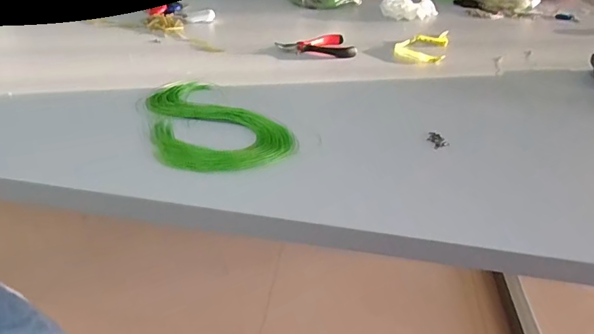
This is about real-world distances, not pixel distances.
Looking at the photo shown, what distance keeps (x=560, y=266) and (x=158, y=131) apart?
0.374 m

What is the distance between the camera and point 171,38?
690mm

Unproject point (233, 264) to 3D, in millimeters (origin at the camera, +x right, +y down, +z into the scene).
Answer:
(-169, 261, 1188)

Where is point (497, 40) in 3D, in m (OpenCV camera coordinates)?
(0.380, -0.240, 0.843)

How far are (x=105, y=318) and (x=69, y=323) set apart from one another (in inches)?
3.04

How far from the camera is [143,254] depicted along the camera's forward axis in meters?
1.118

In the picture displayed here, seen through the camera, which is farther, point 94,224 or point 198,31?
point 94,224

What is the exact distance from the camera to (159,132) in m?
0.448

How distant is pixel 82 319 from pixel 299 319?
530mm

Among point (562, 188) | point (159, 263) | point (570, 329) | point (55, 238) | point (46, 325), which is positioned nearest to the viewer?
point (46, 325)

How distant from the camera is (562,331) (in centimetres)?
135.9

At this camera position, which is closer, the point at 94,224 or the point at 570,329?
the point at 94,224

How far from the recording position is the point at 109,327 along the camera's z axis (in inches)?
41.89

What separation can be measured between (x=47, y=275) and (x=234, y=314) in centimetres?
45.7

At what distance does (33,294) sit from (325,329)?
2.306 feet

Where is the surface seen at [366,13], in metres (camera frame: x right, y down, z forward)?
(0.144, -0.320, 0.927)

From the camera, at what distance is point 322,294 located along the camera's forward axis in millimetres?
1191

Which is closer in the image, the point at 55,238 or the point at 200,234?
the point at 55,238

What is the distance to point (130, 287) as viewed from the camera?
1.099 metres

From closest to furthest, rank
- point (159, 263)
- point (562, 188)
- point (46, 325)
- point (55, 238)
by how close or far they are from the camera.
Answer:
point (46, 325) → point (562, 188) → point (55, 238) → point (159, 263)

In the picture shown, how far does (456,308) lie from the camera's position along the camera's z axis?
45.37 inches

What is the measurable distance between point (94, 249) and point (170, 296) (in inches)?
8.75

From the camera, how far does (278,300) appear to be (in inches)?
46.97
